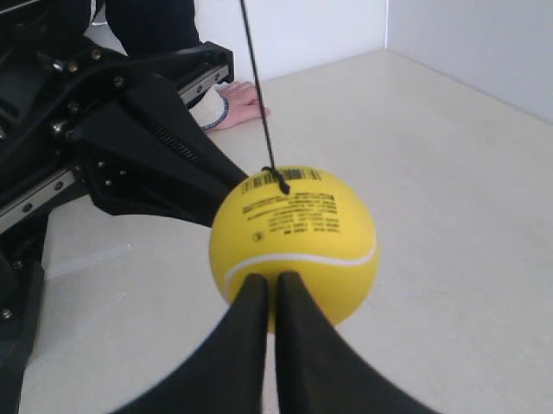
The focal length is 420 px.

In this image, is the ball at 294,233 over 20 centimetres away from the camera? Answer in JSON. {"answer": false}
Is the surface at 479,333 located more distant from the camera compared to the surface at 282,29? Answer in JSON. {"answer": false}
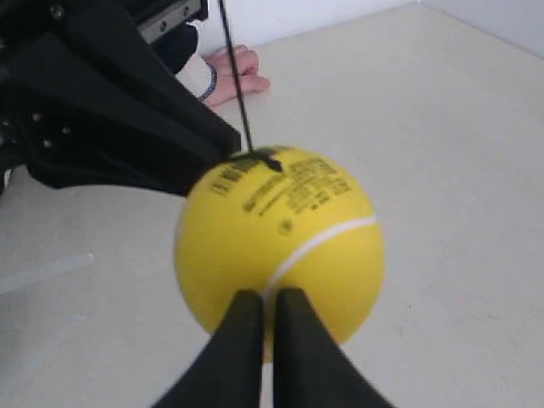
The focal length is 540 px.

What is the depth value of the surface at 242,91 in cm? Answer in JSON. {"answer_cm": 73.4}
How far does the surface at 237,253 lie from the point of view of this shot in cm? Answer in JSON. {"answer_cm": 12.0}
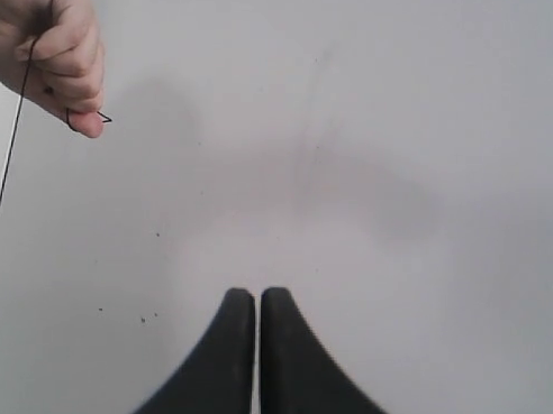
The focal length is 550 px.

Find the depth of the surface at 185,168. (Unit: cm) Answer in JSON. {"answer_cm": 98.0}
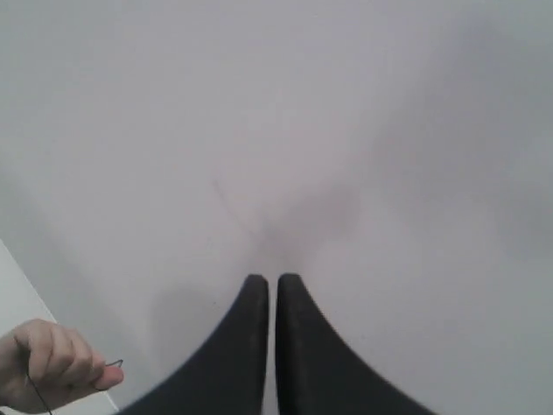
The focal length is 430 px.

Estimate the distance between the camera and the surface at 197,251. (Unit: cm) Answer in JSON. {"answer_cm": 102.5}
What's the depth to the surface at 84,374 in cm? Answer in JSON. {"answer_cm": 44.3}
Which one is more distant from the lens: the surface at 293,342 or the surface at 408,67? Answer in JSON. {"answer": "surface at 408,67"}
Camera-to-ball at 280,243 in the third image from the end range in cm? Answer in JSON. {"answer_cm": 11.7}
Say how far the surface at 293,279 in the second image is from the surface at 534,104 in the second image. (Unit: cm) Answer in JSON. {"answer_cm": 60.0}
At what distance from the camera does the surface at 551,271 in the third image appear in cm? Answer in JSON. {"answer_cm": 69.1}
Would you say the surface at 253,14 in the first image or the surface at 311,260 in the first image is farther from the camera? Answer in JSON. {"answer": "surface at 253,14 in the first image"}
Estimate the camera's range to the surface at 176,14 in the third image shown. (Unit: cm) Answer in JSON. {"answer_cm": 108.1}
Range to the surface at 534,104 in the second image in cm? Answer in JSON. {"answer_cm": 62.3}
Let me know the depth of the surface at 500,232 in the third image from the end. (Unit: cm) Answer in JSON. {"answer_cm": 46.1}
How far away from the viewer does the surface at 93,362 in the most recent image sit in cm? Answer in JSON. {"answer_cm": 44.8}
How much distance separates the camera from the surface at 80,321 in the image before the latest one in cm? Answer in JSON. {"answer_cm": 100.3}
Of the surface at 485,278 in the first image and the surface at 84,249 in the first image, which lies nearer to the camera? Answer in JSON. {"answer": "surface at 485,278 in the first image"}
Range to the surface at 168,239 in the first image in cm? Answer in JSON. {"answer_cm": 50.5}
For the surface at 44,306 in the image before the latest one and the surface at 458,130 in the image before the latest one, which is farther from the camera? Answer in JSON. {"answer": "surface at 44,306 in the image before the latest one"}
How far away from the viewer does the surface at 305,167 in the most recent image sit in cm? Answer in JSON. {"answer_cm": 84.9}
